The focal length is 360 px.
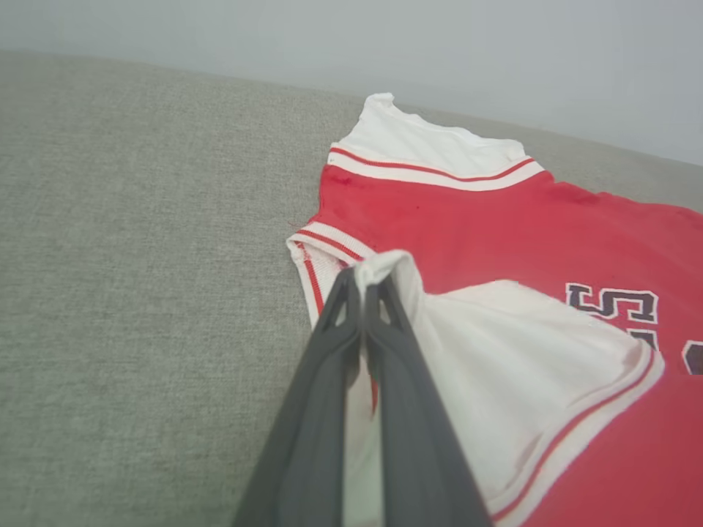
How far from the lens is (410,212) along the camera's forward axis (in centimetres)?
23.2

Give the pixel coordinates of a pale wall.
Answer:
(568,44)

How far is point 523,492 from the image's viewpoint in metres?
0.137

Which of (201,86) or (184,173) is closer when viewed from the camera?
(184,173)

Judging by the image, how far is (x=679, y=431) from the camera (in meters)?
0.160

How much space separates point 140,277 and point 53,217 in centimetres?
6.0

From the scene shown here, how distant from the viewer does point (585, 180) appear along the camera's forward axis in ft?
1.005

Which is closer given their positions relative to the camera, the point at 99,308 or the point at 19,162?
the point at 99,308

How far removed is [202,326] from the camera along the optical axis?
162 mm

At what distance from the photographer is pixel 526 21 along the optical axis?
1.433ft

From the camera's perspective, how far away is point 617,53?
47.4cm

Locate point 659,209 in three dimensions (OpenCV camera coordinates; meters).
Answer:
(0.279, -0.049, 0.296)

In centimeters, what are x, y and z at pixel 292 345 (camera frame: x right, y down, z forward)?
(-2.6, 3.7, 16.4)

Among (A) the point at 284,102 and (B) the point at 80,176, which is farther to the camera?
(A) the point at 284,102

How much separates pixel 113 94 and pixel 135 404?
23.0 cm

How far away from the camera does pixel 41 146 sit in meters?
0.212

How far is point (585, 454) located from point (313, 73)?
0.501m

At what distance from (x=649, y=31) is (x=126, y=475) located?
2.371 feet
